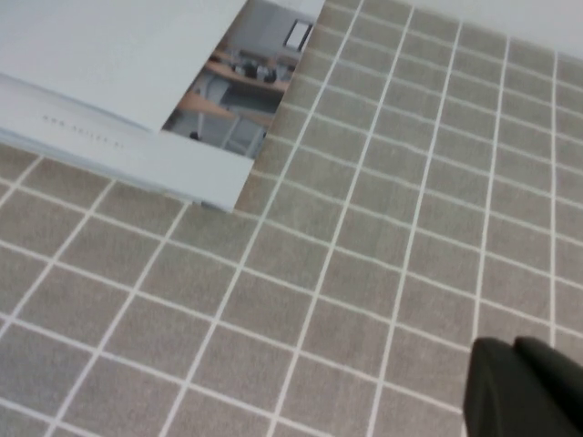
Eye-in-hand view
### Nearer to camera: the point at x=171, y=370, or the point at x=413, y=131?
the point at x=171, y=370

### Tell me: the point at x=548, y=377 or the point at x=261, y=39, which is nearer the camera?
the point at x=548, y=377

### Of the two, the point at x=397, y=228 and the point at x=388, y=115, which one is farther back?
the point at x=388, y=115

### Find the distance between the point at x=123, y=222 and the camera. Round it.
33 cm

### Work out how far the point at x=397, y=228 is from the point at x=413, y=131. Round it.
10 cm

